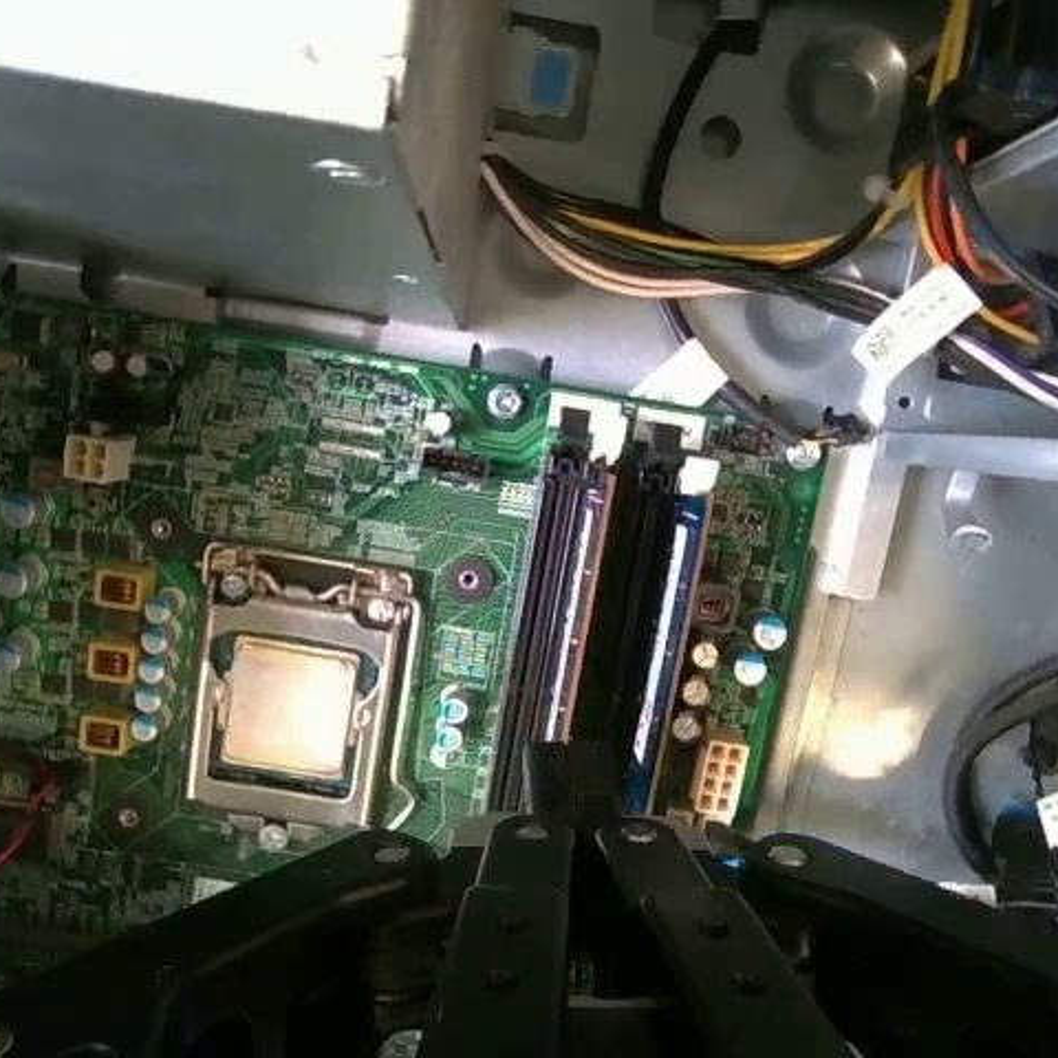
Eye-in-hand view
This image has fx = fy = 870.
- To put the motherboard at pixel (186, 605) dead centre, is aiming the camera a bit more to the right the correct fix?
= no
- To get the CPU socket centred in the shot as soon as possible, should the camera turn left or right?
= left
